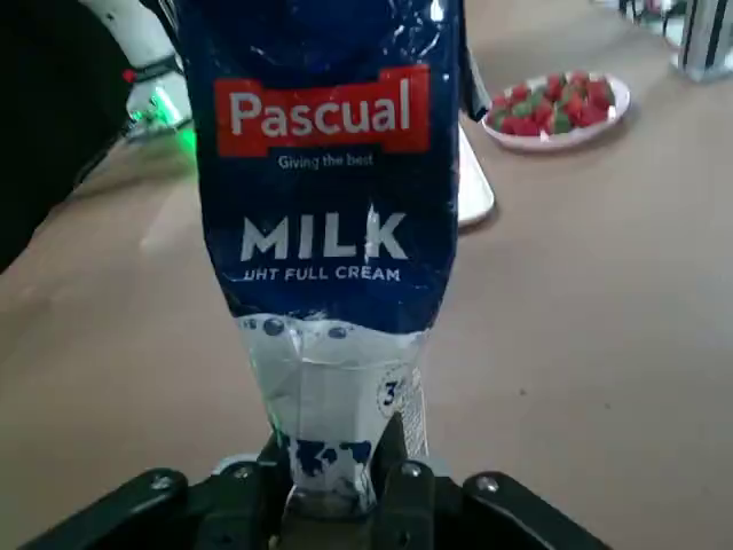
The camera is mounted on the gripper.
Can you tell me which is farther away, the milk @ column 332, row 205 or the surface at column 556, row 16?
The surface at column 556, row 16.
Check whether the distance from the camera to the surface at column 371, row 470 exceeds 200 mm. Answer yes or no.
No.
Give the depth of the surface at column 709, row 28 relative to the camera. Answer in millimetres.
538 mm.
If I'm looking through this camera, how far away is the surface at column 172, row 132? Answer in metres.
1.070 m.
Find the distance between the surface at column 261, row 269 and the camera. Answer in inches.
3.9 in.
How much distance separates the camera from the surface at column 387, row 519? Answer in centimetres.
8.3 cm.
